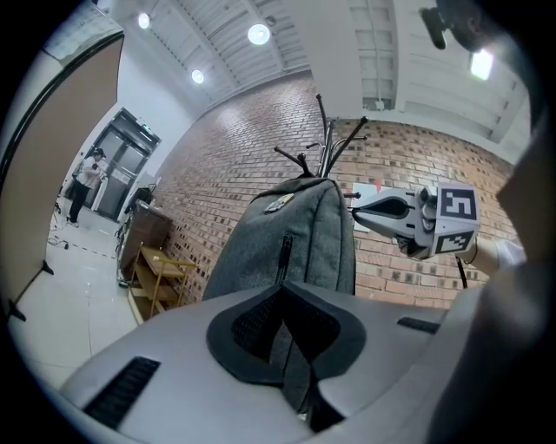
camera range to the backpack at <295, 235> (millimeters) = 187
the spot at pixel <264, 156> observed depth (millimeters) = 1160
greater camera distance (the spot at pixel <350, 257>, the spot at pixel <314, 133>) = spot at pixel <314, 133>
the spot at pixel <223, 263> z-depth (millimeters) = 216
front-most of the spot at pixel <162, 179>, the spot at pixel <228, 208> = spot at pixel <228, 208>
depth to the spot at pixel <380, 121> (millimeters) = 837
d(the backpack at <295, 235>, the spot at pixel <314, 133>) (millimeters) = 1220
